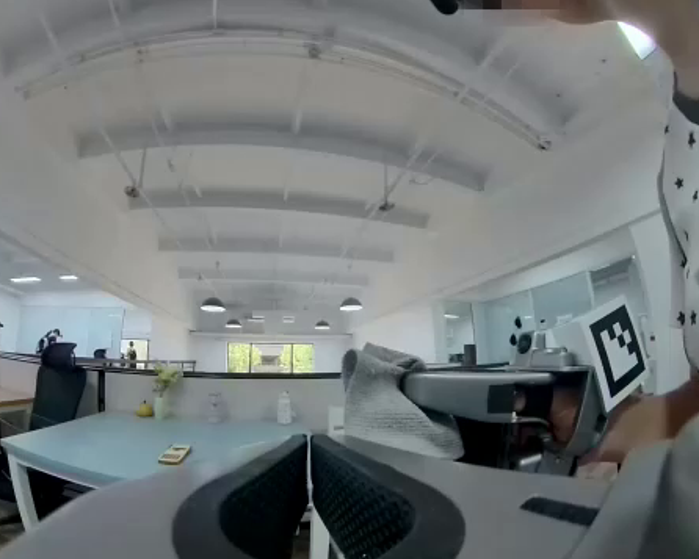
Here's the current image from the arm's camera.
The surface at (367, 323) appears at a camera distance of 21.7 ft.
Out of the surface at (181, 393) and the surface at (488, 130), the one further from the camera is the surface at (488, 130).
The camera is separated from the surface at (287, 263) by 18.7 ft.
The distance from the camera to the surface at (243, 135) is 7.9 ft.
From where the picture was taken, the surface at (174, 183) is about 9.8 ft away.
In camera coordinates, the surface at (422, 284) has a depth of 16.2 ft.
